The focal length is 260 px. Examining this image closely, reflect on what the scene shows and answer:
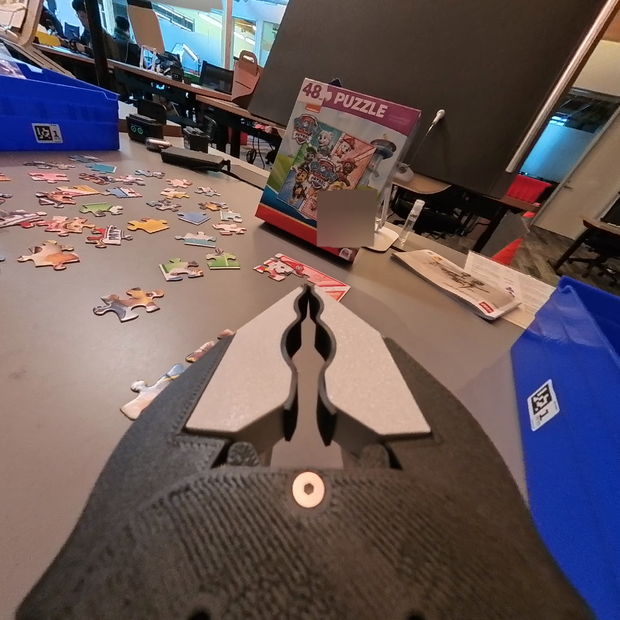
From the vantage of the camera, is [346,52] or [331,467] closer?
[331,467]

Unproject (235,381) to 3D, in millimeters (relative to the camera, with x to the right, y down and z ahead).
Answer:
(-22, 21, 77)

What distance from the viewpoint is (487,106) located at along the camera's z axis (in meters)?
0.35

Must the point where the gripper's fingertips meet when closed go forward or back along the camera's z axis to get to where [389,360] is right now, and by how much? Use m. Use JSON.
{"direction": "back", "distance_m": 0.068}

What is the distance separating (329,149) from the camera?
0.38m

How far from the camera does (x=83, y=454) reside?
143 millimetres

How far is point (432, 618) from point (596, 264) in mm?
5258

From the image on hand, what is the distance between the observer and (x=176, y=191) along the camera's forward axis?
18.67 inches

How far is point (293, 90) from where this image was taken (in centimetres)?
45.5

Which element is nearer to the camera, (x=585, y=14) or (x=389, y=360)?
(x=389, y=360)

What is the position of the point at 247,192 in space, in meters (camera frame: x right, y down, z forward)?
(-0.137, -0.257, 0.572)

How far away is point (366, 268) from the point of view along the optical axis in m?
0.42

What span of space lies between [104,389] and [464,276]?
0.53 meters

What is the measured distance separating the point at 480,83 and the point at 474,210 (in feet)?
4.98

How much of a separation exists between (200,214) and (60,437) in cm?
35.8

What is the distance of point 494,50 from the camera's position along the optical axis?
13.54 inches

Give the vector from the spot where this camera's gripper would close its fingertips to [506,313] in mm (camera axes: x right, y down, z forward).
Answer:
(315, 19, 264)

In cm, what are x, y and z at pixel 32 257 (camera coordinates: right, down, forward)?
(-26.8, -5.1, 25.1)

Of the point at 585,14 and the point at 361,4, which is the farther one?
the point at 361,4

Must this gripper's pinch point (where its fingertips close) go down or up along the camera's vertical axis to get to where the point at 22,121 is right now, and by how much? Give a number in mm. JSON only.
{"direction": "up", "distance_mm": 294}

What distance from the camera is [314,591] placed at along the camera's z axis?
0.04 metres

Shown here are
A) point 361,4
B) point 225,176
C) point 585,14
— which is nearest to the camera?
point 585,14

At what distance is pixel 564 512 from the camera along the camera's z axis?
150 millimetres

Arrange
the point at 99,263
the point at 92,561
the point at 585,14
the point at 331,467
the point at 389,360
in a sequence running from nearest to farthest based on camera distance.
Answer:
the point at 92,561 → the point at 389,360 → the point at 331,467 → the point at 99,263 → the point at 585,14

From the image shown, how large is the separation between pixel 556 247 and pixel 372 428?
20.865 ft

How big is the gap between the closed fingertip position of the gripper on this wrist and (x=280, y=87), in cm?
49.5

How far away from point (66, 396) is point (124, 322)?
0.07m
